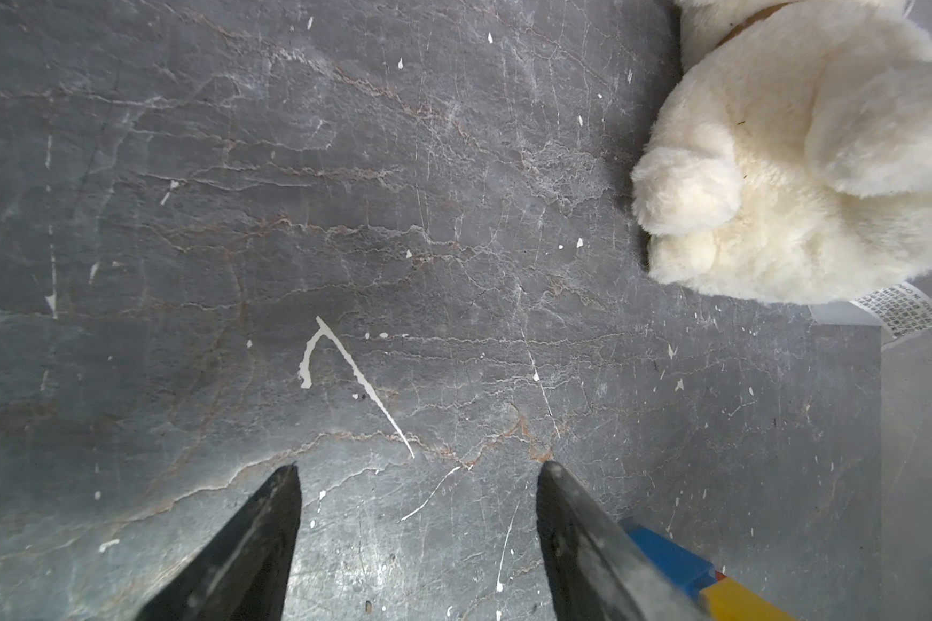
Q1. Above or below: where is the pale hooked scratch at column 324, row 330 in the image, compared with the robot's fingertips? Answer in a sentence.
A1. In the image, the pale hooked scratch at column 324, row 330 is above the robot's fingertips.

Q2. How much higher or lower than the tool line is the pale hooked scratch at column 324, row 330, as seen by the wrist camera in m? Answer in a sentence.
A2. The pale hooked scratch at column 324, row 330 is 0.010 m up.

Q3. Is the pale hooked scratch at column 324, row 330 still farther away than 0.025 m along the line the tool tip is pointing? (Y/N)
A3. Y

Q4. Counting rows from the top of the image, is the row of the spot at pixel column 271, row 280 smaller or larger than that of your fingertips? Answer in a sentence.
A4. The row number is smaller for the spot at pixel column 271, row 280.

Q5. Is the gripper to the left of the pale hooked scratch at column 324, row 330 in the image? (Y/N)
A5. N

